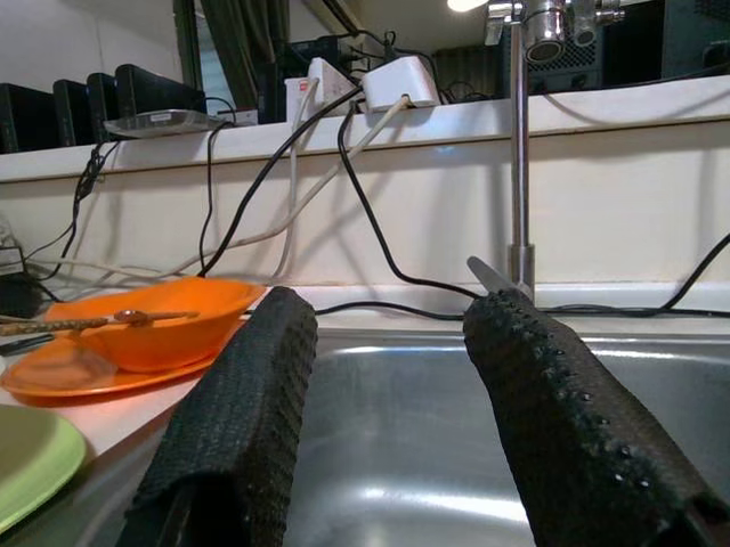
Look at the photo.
Question: I want to know how far pixel 544,353 is from the camera.
1. 5.4 in 2. 1.6 in 3. 3.0 in
Answer: 3

Question: How far into the scene is pixel 548,392, counting from the camera?
1. 11.6 in 2. 5.7 in 3. 23.7 in 4. 2.8 in
Answer: 4

Question: Report the depth value at pixel 585,207.
1. 5.6 in 2. 3.1 in 3. 10.3 in 4. 19.0 in
Answer: 4

Question: How far is pixel 679,184 from me, looking through this camera?
1. 53.8 in 2. 18.0 in 3. 10.4 in 4. 31.1 in
Answer: 2

Question: Is the gap between the camera and pixel 89,481 smaller than 16 in?
1. Yes 2. No
Answer: 1

Question: Guess how far pixel 550,275 is from the lens.
1. 9.5 in 2. 20.0 in
Answer: 2

